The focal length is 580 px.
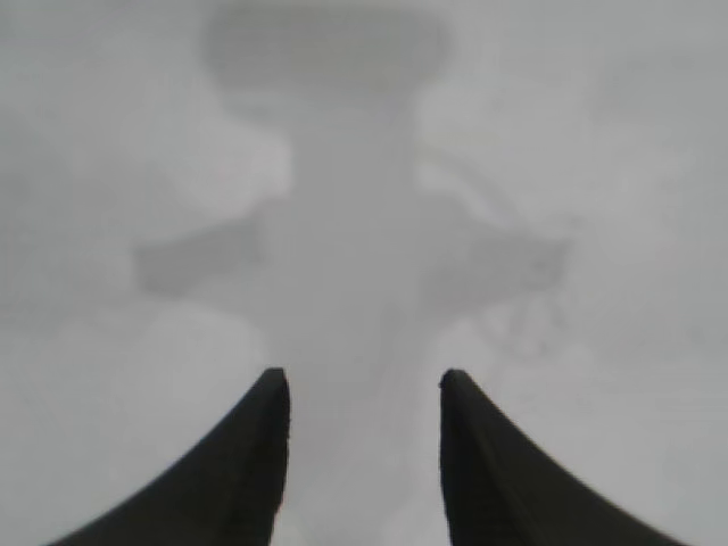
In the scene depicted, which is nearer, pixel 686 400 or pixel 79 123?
pixel 79 123

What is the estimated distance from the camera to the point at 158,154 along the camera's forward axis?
0.215 m

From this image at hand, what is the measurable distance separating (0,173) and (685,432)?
30.2 centimetres

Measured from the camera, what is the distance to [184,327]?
23.5 centimetres

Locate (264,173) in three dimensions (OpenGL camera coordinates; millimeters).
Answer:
(-39, 33, -220)

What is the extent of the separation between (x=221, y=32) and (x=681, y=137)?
0.178 meters

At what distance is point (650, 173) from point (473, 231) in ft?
0.238

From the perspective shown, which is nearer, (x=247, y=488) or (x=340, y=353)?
(x=247, y=488)

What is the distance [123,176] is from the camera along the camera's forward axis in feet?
0.712

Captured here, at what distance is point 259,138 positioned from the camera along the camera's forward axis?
0.216m

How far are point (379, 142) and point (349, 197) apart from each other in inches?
0.93

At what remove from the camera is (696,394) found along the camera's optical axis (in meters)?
0.261

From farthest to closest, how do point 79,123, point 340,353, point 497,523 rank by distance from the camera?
point 340,353
point 79,123
point 497,523

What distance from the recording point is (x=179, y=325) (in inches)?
9.23

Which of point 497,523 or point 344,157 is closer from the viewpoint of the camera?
point 497,523

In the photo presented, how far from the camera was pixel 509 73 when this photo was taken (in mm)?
218

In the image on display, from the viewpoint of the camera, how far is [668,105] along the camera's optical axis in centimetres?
22.6

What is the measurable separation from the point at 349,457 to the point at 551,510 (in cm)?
19.7

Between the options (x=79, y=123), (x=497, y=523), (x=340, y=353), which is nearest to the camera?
(x=497, y=523)

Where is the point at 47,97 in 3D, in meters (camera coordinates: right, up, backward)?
(-0.113, 0.058, -0.208)

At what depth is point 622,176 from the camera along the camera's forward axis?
0.231 m

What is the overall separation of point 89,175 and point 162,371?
0.082 meters

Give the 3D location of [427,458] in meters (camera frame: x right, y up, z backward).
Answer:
(0.026, -0.088, -0.258)
